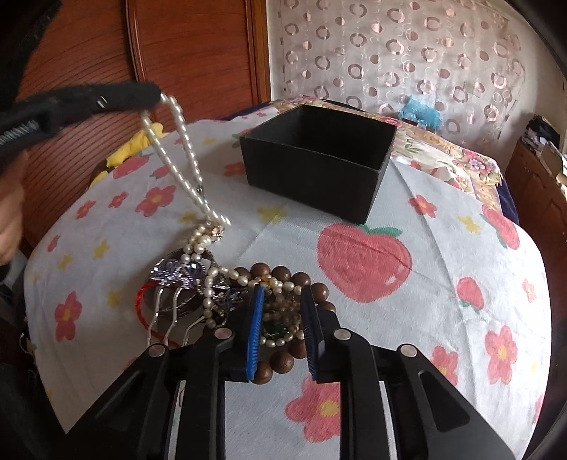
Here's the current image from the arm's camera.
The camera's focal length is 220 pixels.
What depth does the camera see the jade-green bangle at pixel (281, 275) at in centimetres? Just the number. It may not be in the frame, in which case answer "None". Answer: None
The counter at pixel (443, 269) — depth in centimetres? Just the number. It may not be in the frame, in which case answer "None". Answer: 14.6
